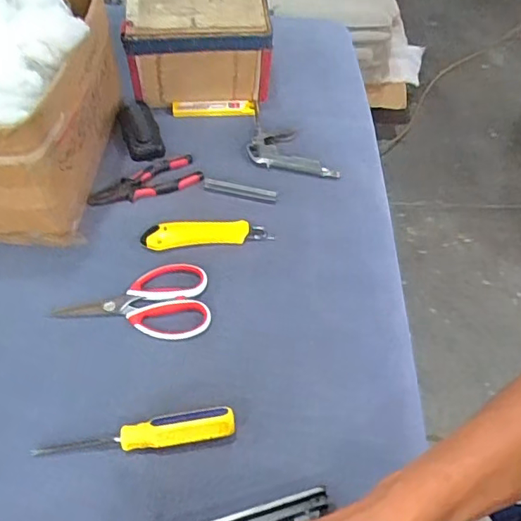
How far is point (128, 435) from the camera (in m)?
0.525
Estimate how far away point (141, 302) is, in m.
0.627
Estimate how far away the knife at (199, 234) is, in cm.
70.1
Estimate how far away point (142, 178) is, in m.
0.749
